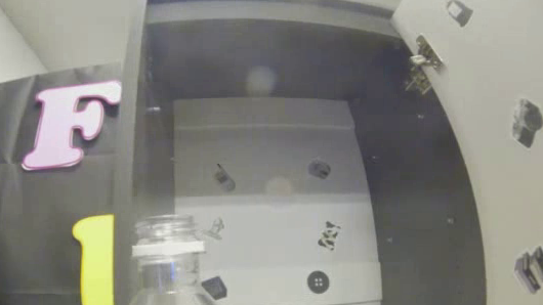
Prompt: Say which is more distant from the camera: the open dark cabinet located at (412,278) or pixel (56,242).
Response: Pixel (56,242).

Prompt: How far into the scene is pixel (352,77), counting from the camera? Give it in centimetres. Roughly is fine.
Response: 61 centimetres.

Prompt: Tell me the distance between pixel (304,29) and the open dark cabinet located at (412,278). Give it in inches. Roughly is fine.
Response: 17 inches.

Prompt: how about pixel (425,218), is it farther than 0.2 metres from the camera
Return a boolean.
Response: True

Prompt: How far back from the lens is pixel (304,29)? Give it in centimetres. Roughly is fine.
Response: 45 centimetres.

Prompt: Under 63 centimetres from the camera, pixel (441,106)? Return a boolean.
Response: True

